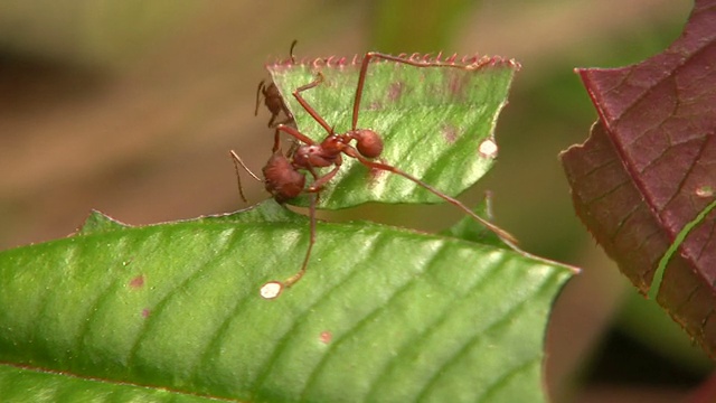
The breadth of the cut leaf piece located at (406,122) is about 12 mm.
